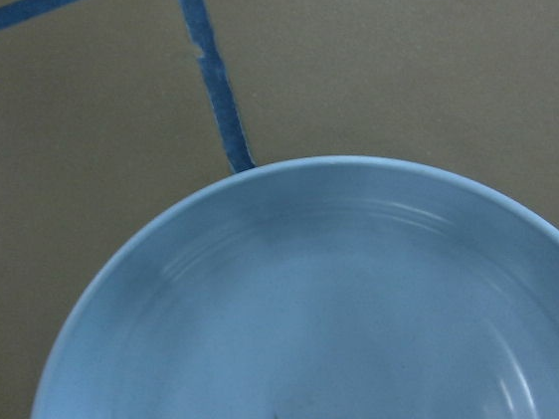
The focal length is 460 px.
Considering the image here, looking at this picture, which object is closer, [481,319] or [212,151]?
[481,319]

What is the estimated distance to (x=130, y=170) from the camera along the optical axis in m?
0.180

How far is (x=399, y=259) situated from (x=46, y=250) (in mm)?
134

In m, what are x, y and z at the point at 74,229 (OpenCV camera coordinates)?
(-0.080, 0.008, 0.180)

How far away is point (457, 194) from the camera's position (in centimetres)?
14.4

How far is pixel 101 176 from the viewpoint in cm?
18.2

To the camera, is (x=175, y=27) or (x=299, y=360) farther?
(x=175, y=27)

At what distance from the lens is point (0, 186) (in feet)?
0.609

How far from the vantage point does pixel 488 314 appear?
0.154 m

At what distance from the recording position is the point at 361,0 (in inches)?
7.00

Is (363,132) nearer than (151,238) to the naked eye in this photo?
No

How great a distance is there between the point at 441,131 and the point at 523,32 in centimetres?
4.9

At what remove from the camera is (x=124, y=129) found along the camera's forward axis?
0.183 m

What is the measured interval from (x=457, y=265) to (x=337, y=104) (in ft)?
0.239

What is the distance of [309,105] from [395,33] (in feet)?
0.140

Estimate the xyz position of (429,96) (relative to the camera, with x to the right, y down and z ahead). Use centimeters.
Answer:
(5.6, -4.2, 17.1)

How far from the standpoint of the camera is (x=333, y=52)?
177 millimetres

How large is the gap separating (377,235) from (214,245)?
0.057m

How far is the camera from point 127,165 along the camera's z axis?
0.181m

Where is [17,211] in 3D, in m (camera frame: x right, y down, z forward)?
(-0.103, 0.001, 0.184)

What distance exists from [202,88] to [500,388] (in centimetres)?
15.3
